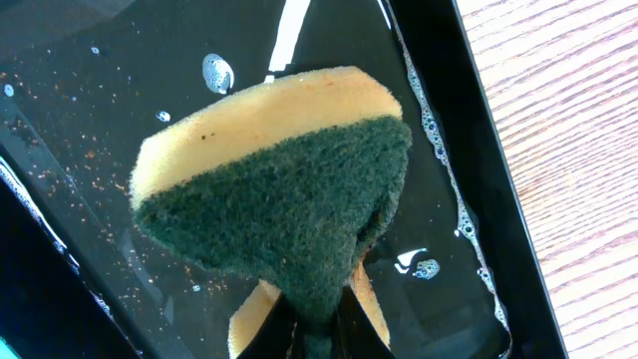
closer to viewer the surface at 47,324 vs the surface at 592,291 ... the surface at 47,324
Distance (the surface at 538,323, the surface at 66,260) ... 8.2 inches
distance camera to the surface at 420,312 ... 6.3 inches
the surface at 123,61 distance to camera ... 5.0 inches
